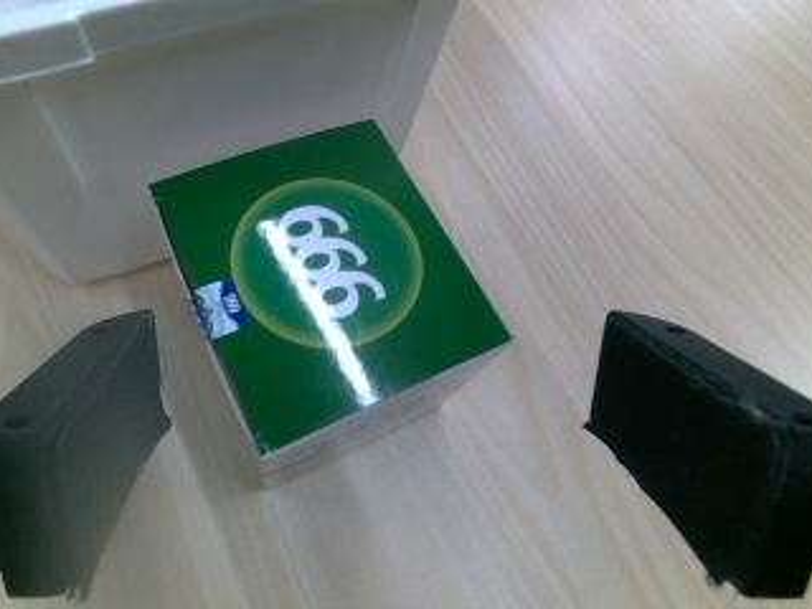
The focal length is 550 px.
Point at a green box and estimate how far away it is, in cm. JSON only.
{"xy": [353, 326], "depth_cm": 14.7}
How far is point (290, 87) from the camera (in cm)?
16.8
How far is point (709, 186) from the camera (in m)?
0.276
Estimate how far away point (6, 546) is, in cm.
6.6
